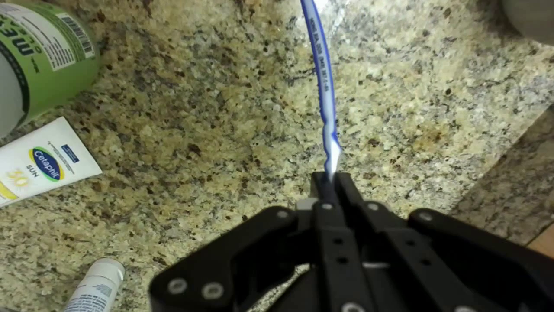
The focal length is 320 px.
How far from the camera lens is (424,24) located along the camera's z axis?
0.262 metres

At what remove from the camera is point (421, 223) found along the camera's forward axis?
0.116 m

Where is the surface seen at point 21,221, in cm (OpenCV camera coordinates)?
(-26.7, 6.7, 33.4)

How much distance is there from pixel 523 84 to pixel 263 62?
0.238 meters

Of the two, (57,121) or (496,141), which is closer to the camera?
(57,121)

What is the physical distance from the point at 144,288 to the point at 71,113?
0.753 ft

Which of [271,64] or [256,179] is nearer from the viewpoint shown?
[271,64]

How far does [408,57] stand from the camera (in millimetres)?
274

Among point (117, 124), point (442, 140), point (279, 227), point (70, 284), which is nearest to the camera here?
point (279, 227)

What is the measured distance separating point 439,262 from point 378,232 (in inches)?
0.86

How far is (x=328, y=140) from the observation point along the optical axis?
15.9 centimetres

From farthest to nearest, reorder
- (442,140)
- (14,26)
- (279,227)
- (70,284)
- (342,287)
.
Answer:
(70,284)
(442,140)
(14,26)
(279,227)
(342,287)

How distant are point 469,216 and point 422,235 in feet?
0.883

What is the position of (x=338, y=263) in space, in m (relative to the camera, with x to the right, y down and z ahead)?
(0.017, 0.029, 0.087)

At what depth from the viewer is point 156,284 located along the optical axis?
0.084m

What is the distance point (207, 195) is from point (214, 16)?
172 millimetres

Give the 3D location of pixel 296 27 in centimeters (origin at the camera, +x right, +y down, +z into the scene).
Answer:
(1.6, -10.6, 25.7)

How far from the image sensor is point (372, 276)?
0.299ft

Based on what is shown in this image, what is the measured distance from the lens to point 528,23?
0.235m

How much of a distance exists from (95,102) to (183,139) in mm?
80

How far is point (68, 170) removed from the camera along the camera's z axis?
30.2 centimetres

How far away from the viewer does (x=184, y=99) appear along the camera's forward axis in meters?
0.280

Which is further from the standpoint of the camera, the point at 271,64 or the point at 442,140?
the point at 442,140
